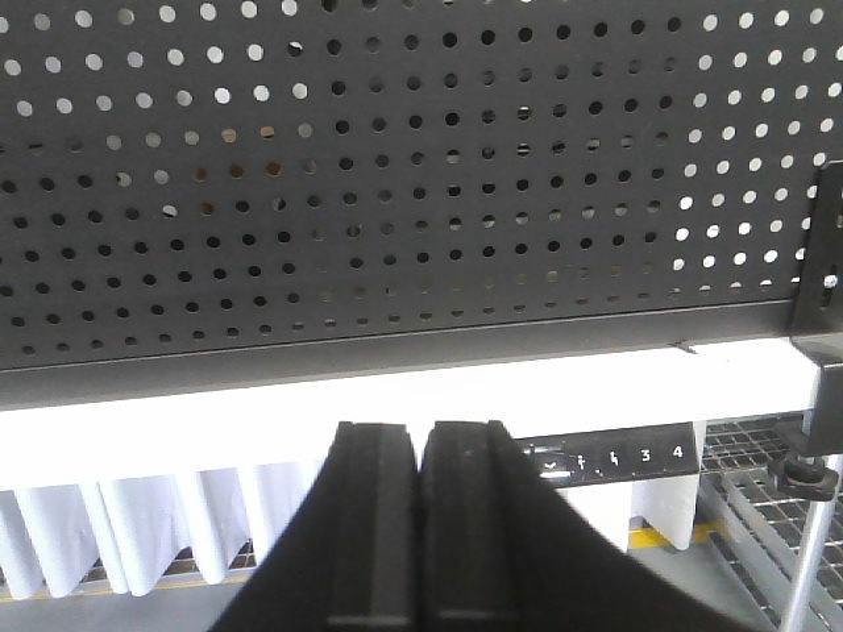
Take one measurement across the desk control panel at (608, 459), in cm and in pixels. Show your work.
Actual size ≈ 2.6 cm
Edge pixels: (606, 431), (611, 482)
Size in pixels = √((611 - 606)² + (482 - 431)²) = 51 px
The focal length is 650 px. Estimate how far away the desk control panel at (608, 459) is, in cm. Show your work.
Depth = focal length × actual size / size in pixels = 650 × 2.6 / 51 = 33.1 cm
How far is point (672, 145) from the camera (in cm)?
30.3
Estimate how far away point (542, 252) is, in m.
0.32
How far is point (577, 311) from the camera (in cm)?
33.9
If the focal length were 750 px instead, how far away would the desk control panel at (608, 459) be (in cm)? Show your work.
Depth = focal length × actual size / size in pixels = 750 × 2.6 / 51 = 38.2 cm
